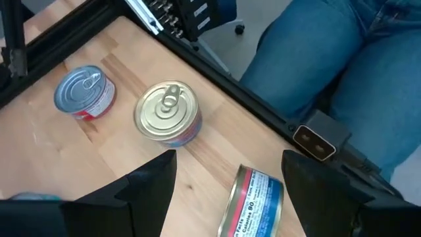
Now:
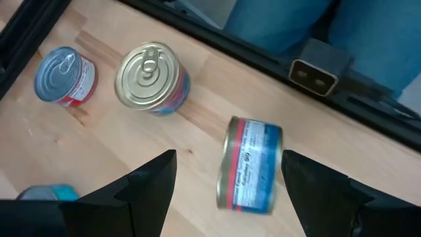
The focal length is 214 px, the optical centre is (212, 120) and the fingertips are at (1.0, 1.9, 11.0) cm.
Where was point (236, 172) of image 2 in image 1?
[239, 218]
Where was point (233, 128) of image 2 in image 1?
[240, 176]
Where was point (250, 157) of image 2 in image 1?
[254, 206]
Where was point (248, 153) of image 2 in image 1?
[252, 203]
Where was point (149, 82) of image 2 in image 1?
[167, 115]
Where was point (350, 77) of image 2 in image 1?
[346, 149]
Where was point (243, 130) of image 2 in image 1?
[249, 180]
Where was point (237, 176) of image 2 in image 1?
[239, 222]
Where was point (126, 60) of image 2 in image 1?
[149, 91]
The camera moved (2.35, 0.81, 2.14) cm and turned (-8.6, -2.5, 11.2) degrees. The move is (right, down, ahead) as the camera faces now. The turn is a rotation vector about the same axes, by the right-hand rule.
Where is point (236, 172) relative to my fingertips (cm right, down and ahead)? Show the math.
Same point in image 1: (239, 218)
Lens distortion: small
Without the rotation = (239, 218) rotated by (8.6, 2.5, -11.2) degrees = (262, 175)
Shift in x = 262 - 236 = 26 px
Pixels from centre = 262 - 212 = 50 px
Depth = (focal length * move right - pixels from centre * move ahead) / shift = (214 * 2.35 - 50 * 2.14) / 26 = (502.9 - 107) / 26 = 395.9 / 26 = 15.2 cm
Right of the camera = (x - centre x) * depth / focal length = (236 - 212) * 15.2 / 214 = 1.7 cm
Down from the camera = (y - centre y) * depth / focal length = (172 - 120) * 15.2 / 214 = 3.7 cm
From the fingertips = (right, down, depth) - fingertips = (1.7, 3.7, 15.2) - (1.0, 1.9, 11.0) = (0.7, 1.8, 4.2) cm
Is that point where the fingertips would close? no
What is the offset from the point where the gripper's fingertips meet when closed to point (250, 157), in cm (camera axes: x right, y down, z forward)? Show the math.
Same point in image 1: (254, 206)
Lens distortion: small
Without the rotation = (254, 206) rotated by (8.6, 2.5, -11.2) degrees = (274, 161)
Shift in x = 274 - 250 = 24 px
Pixels from centre = 274 - 212 = 62 px
Depth = (focal length * move right - pixels from centre * move ahead) / shift = (214 * 2.35 - 62 * 2.14) / 24 = (502.9 - 132.68) / 24 = 370.22 / 24 = 15.4 cm
Right of the camera = (x - centre x) * depth / focal length = (250 - 212) * 15.4 / 214 = 2.7 cm
Down from the camera = (y - centre y) * depth / focal length = (157 - 120) * 15.4 / 214 = 2.7 cm
From the fingertips = (right, down, depth) - fingertips = (2.7, 2.7, 15.4) - (1.0, 1.9, 11.0) = (1.7, 0.8, 4.4) cm
Is that point where the fingertips would close? no
